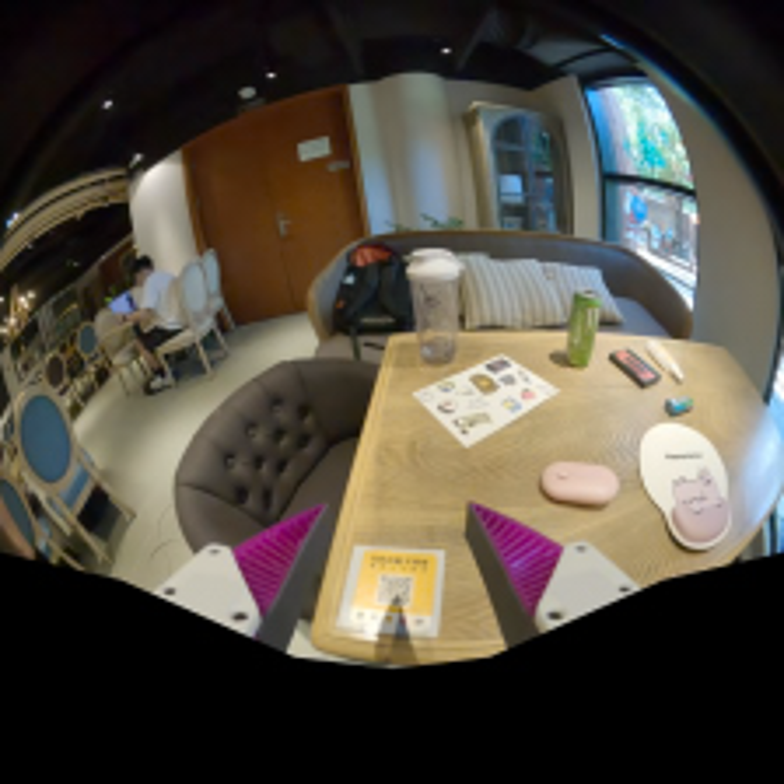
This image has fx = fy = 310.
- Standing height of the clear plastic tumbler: 21 centimeters
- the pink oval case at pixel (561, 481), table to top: 2 centimeters
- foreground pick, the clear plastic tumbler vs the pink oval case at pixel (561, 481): the pink oval case
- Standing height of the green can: 15 centimeters
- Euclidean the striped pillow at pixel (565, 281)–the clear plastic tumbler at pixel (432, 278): 110 centimeters
